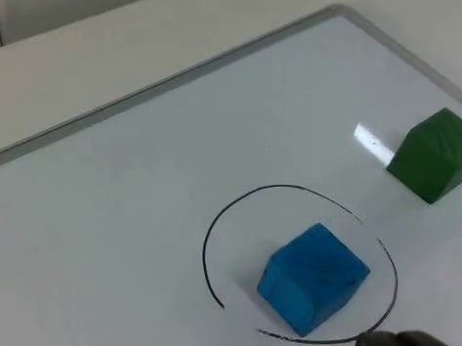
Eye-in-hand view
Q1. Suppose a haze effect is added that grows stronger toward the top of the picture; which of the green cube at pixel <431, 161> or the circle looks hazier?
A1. the green cube

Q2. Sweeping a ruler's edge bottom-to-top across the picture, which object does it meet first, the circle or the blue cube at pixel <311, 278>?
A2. the blue cube

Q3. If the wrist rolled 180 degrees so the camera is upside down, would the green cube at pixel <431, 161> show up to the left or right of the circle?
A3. left

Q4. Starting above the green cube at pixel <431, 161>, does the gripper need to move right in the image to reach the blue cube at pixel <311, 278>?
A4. no

